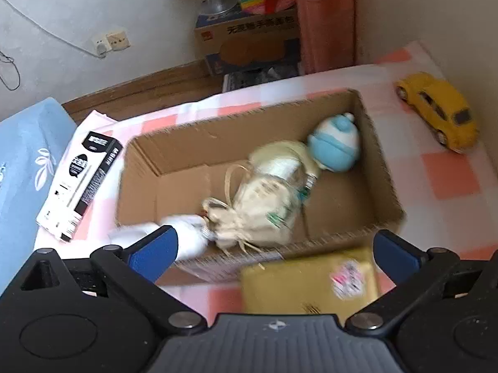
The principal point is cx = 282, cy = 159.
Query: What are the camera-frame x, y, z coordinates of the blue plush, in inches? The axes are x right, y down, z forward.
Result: (2.0, -0.4, 10.5)
